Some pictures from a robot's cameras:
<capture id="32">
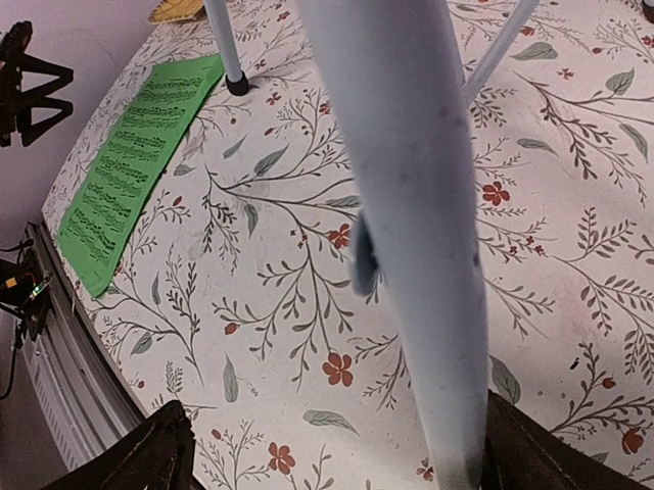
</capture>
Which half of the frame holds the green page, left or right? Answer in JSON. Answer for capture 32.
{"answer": "left"}
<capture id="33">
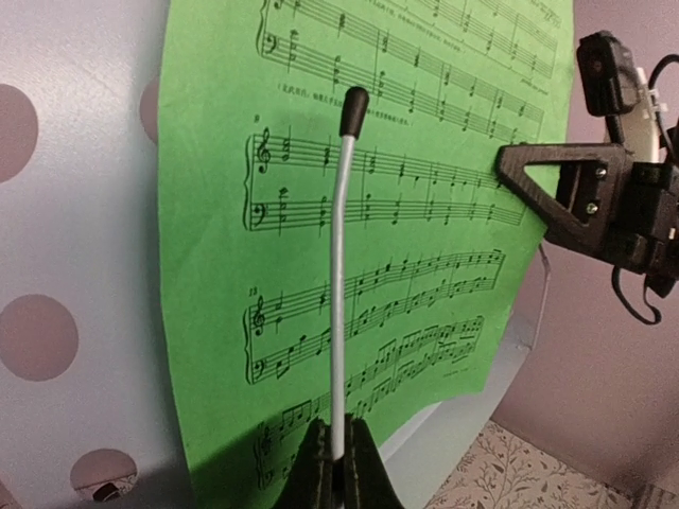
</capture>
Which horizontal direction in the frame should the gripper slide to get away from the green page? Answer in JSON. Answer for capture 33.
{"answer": "left"}
